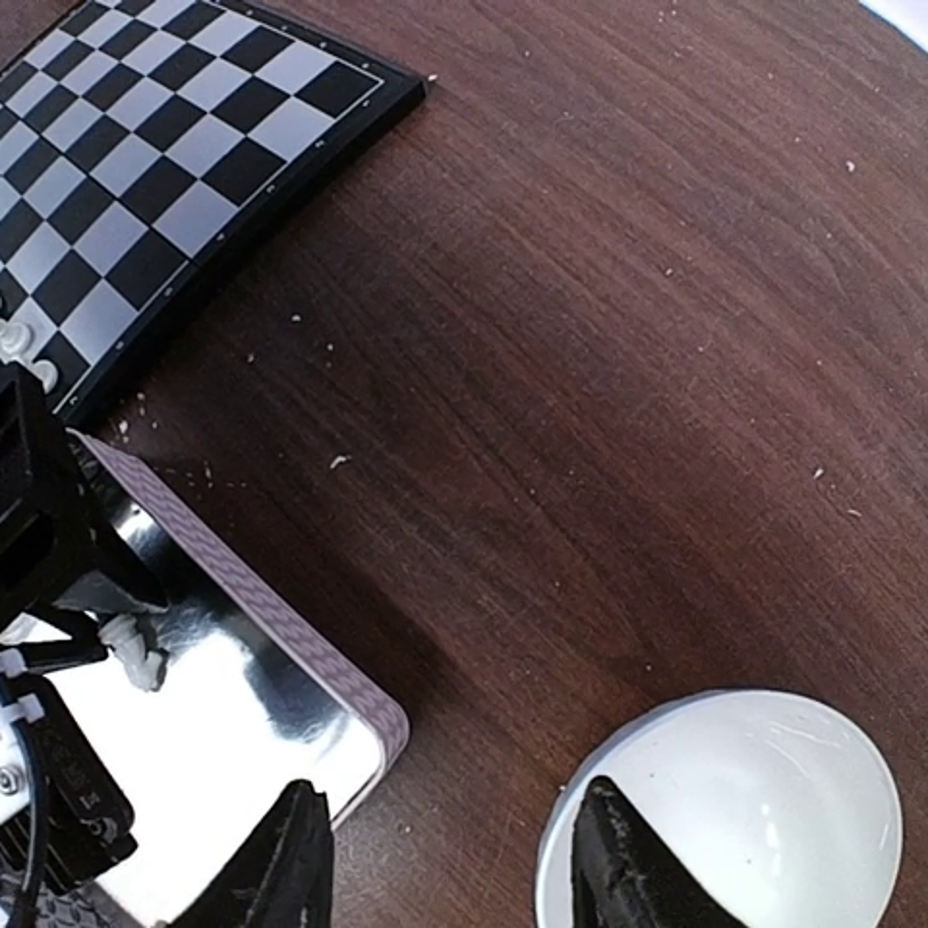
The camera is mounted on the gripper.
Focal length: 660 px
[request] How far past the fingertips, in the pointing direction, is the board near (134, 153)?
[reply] 26.1 cm
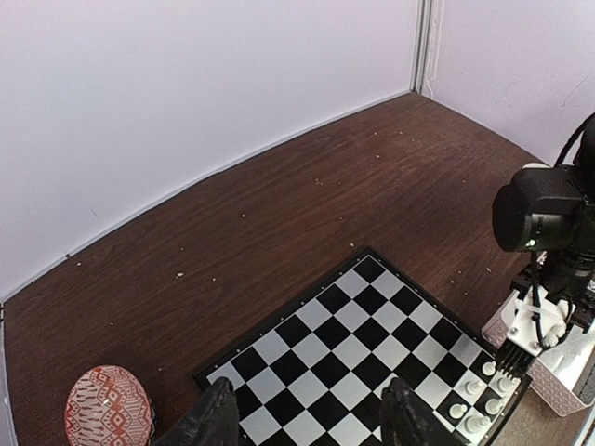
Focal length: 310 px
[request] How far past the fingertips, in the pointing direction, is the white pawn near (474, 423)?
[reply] 8.8 cm
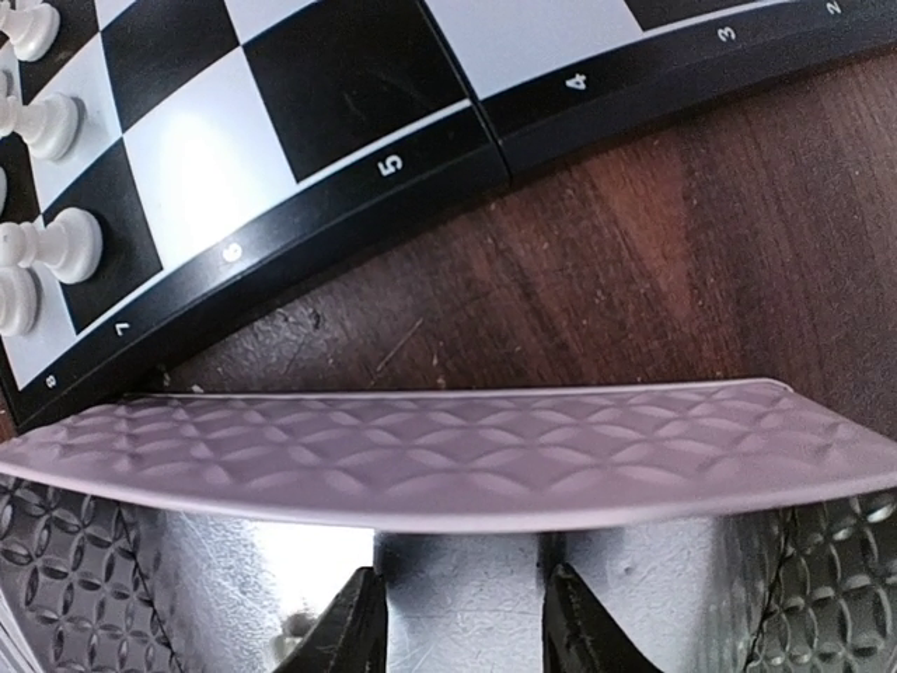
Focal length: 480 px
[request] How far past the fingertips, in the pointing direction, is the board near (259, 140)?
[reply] 1.8 cm
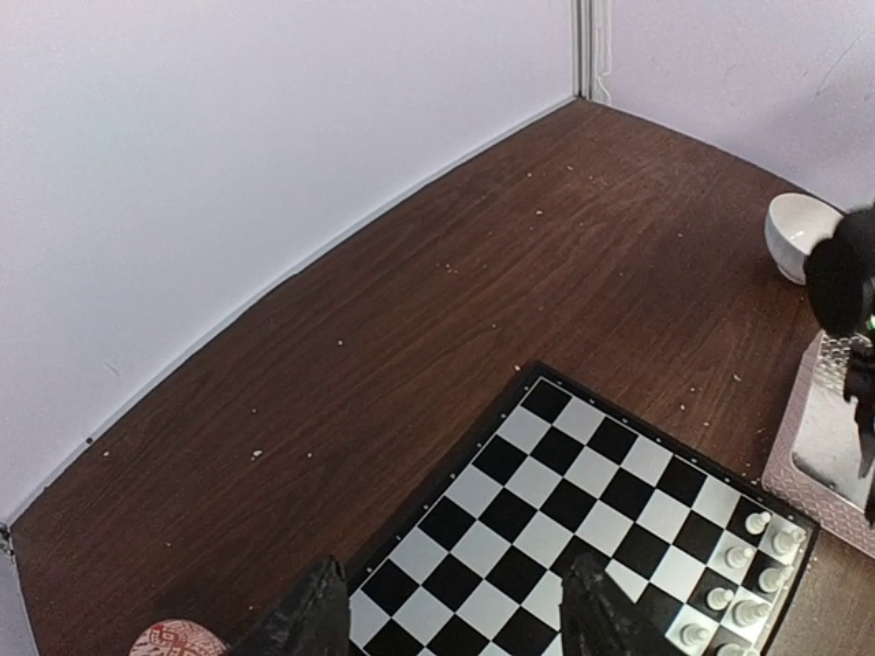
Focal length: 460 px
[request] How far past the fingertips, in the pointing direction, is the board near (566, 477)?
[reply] 19.1 cm
